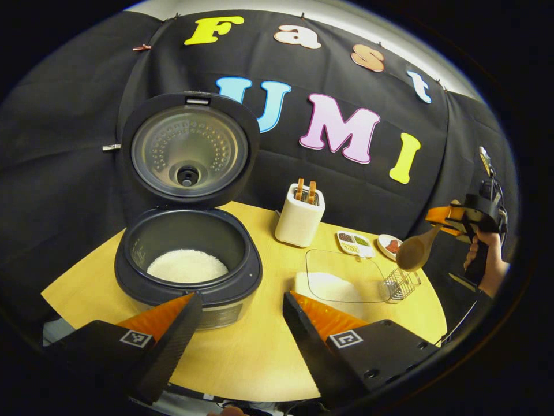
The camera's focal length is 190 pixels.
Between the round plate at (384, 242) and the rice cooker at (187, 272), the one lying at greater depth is the round plate.
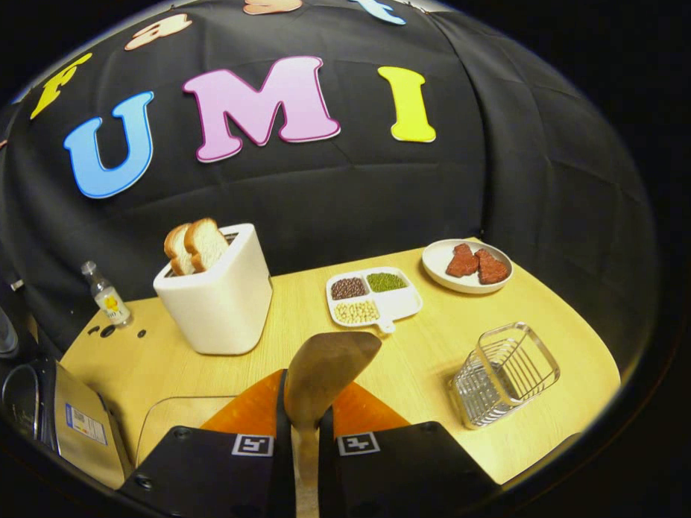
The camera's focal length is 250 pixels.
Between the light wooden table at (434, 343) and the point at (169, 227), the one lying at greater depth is the point at (169, 227).
